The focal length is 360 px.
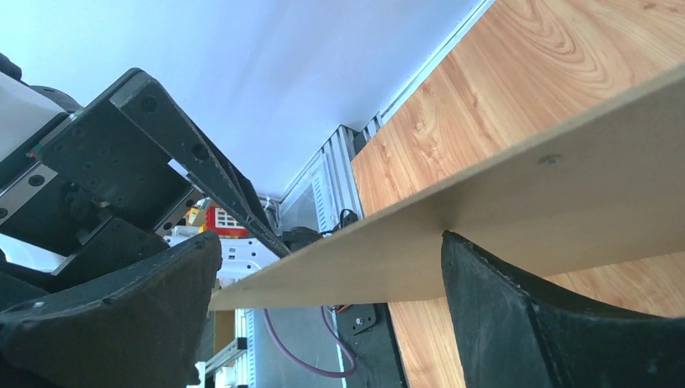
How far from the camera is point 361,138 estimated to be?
72.7cm

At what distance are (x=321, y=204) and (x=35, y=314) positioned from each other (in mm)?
687

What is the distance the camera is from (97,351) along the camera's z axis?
76 millimetres

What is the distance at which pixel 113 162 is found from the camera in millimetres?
180

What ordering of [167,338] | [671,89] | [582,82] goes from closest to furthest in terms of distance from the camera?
[671,89] → [167,338] → [582,82]

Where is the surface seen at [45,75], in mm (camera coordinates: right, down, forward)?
(-480, -192, 576)

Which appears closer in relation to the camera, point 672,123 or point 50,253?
point 672,123

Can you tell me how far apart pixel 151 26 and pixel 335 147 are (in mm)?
387

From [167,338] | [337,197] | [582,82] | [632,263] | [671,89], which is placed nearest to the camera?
[671,89]

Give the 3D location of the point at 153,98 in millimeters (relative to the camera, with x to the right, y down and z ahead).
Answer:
(-89, -45, 170)

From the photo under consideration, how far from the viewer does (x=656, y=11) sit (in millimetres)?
332

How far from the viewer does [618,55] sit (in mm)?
349

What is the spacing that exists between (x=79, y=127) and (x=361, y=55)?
1.793ft

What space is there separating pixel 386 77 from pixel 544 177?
0.613 m

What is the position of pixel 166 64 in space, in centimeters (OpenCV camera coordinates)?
(-29.3, -21.6, 59.7)

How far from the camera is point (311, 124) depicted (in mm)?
758

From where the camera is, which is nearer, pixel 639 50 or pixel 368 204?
pixel 639 50

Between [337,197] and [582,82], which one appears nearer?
[582,82]

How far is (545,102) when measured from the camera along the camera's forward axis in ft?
1.317

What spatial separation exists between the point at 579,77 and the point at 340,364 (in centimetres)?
51.8

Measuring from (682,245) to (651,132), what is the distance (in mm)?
236

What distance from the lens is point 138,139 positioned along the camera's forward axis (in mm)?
185

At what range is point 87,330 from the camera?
0.239ft
